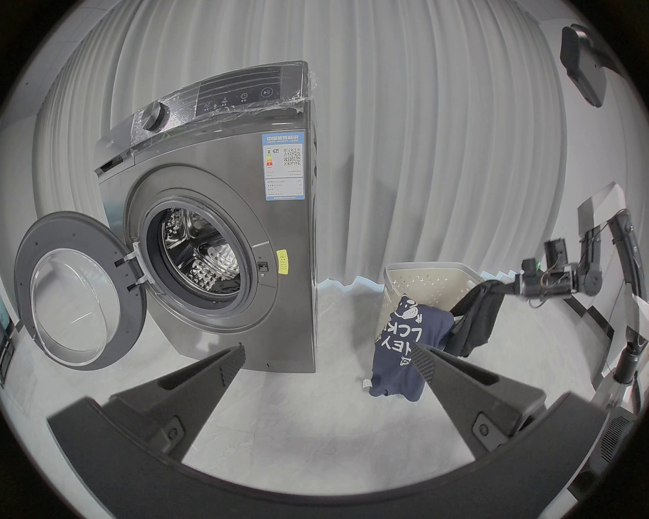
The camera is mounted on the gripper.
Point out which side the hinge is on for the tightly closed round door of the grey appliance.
The door is open, hinged on the left.
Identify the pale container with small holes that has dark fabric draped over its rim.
It is a laundry basket.
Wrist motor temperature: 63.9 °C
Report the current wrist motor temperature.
The wrist motor temperature is 63.9 °C.
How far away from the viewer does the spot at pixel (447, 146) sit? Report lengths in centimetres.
~68.1 centimetres
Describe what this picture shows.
A grey front-loading washing machine with its door open stands beside a pale basket of dark clothes in front of a white curtain, with a gripper's two jaws in the foreground and a robot arm on the right.
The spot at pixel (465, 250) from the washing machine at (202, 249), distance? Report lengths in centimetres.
~146.5 centimetres
